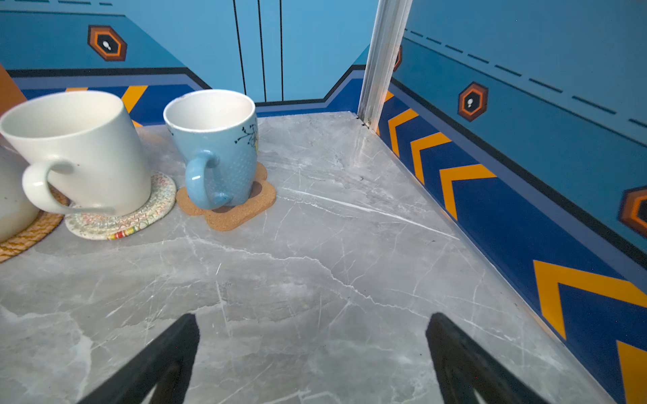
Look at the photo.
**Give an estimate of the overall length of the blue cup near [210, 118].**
11.7 cm

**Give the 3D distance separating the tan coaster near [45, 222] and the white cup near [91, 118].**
11.5 cm

